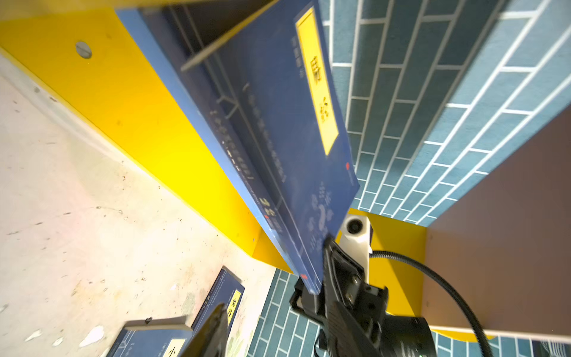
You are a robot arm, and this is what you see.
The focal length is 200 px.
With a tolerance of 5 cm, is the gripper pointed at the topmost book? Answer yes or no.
No.
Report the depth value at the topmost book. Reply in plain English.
Roughly 9.9 cm.
